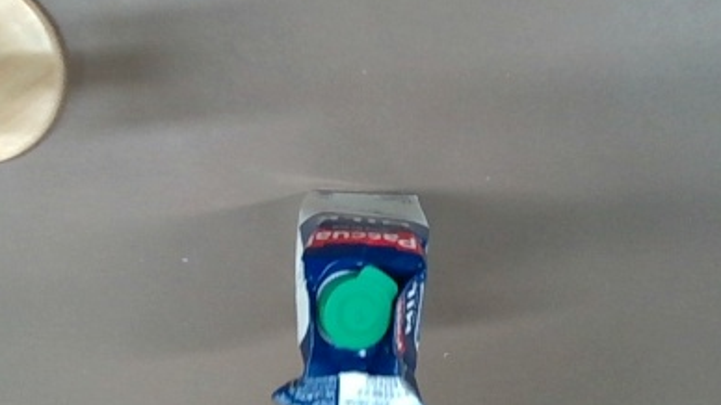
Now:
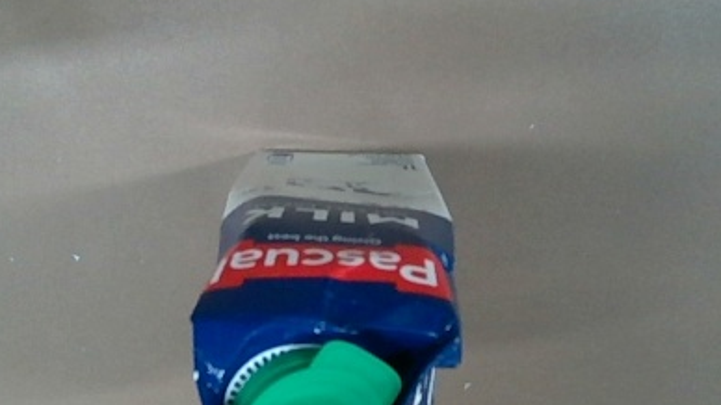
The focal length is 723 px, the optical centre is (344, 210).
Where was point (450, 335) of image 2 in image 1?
[421, 268]
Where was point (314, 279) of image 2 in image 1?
[357, 244]
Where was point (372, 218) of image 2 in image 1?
[384, 222]
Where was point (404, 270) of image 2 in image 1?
[400, 241]
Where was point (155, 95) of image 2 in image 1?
[243, 154]
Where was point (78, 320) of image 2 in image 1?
[183, 303]
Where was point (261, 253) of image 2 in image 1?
[330, 233]
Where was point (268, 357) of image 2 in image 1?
[336, 276]
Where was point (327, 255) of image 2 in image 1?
[363, 234]
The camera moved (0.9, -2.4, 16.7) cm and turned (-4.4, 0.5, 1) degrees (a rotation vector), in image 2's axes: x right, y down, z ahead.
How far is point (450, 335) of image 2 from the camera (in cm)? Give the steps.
Match in image 1: (421, 268)
Lens distortion: small
Without the rotation = (421, 268) rotated by (4.4, -0.5, -1) degrees = (415, 211)
Shift in y = 211 - 335 = -124 px
Pixels from centre = 211 - 210 = 1 px
Depth = (focal length * move down - pixels from centre * move ahead) / shift = (723 * (-2.4) - 1 * 16.7) / (-124) = (-1735.2 - 16.7) / (-124) = -1751.9 / (-124) = 14.1 cm
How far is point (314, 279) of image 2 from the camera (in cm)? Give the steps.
Match in image 1: (357, 244)
Lens distortion: small
Without the rotation = (357, 244) rotated by (4.4, -0.5, -1) degrees = (351, 188)
Shift in y = 188 - 279 = -91 px
Pixels from centre = 188 - 210 = -22 px
Depth = (focal length * move down - pixels from centre * move ahead) / shift = (723 * (-2.4) - (-22) * 16.7) / (-91) = (-1735.2 - (-367.4)) / (-91) = -1367.8 / (-91) = 15.0 cm
